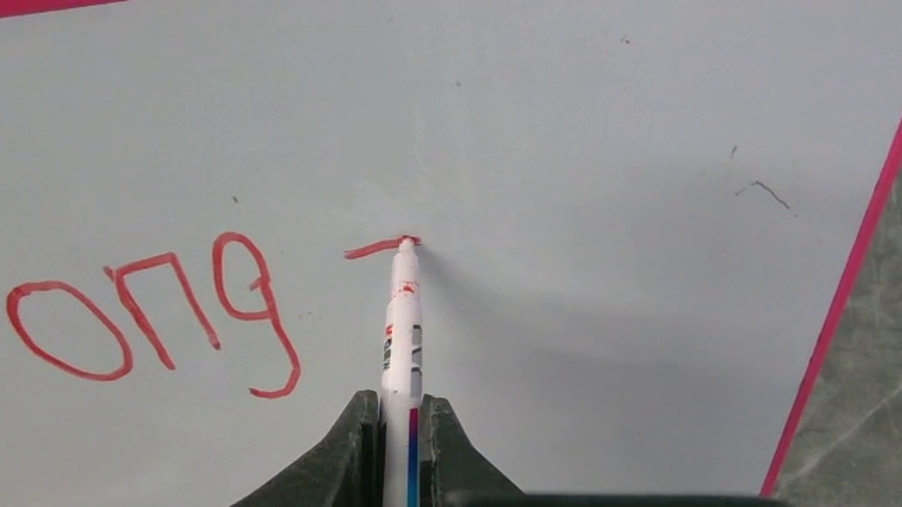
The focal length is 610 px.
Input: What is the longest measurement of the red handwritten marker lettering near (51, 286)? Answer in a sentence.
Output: End to end, the red handwritten marker lettering near (51, 286) spans about 4.2cm.
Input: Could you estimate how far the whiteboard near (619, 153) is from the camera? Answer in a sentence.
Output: The whiteboard near (619, 153) has a depth from the camera of 18.5cm.
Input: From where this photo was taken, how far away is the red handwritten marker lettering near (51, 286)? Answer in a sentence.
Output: The red handwritten marker lettering near (51, 286) lies at roughly 18.4cm from the camera.
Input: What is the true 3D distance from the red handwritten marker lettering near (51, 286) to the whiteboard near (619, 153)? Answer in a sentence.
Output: The actual distance between the red handwritten marker lettering near (51, 286) and the whiteboard near (619, 153) is close to 17.8cm.
